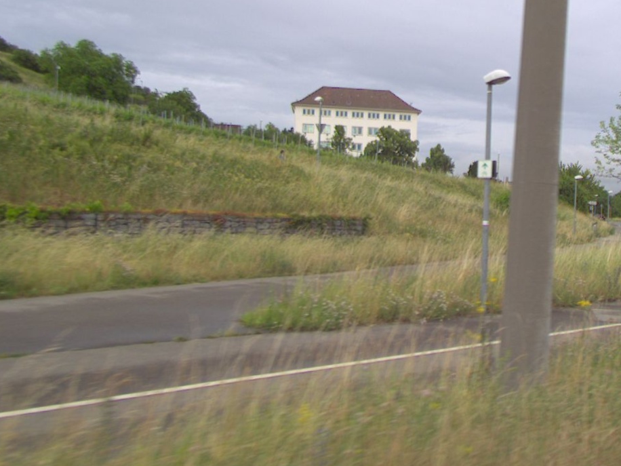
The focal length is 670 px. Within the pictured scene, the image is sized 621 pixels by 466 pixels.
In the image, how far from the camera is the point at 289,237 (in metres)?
19.7

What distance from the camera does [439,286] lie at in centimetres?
1178

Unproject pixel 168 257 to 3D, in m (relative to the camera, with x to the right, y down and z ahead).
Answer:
(-3.24, 0.54, 16.61)

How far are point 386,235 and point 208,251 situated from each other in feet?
26.6

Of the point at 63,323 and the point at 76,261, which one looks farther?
the point at 76,261

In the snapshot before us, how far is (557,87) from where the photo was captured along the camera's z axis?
4952 mm

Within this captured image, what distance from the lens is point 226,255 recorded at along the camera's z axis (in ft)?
56.3

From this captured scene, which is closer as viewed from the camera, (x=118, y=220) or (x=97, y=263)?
(x=97, y=263)

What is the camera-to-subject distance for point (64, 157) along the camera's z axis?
2228 cm

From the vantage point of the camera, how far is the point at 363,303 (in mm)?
10200

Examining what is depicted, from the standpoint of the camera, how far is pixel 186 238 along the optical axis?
60.5ft

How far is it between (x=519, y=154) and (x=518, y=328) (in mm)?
5483

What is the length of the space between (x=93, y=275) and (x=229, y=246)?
15.9ft

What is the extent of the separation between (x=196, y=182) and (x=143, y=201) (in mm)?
2389

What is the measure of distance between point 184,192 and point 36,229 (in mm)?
4821

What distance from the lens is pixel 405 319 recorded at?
10362mm

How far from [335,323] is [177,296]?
388 centimetres

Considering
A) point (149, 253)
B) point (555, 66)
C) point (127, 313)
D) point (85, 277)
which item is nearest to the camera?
point (555, 66)

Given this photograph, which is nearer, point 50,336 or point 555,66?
point 555,66

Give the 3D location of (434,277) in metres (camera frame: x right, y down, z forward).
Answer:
(2.11, 0.73, 11.27)

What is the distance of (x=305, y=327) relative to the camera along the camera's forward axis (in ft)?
31.1

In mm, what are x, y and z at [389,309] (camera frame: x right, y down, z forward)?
(1226, 1137, 10308)

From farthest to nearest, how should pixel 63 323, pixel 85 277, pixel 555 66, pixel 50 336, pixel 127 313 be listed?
pixel 85 277 > pixel 127 313 > pixel 63 323 > pixel 50 336 > pixel 555 66
